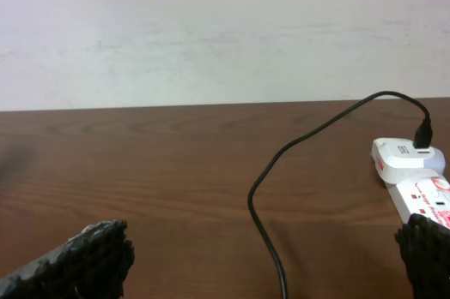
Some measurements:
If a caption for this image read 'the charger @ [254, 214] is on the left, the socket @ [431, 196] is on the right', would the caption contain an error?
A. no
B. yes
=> A. no
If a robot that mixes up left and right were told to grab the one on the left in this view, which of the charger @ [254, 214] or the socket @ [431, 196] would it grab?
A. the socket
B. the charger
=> A. the socket
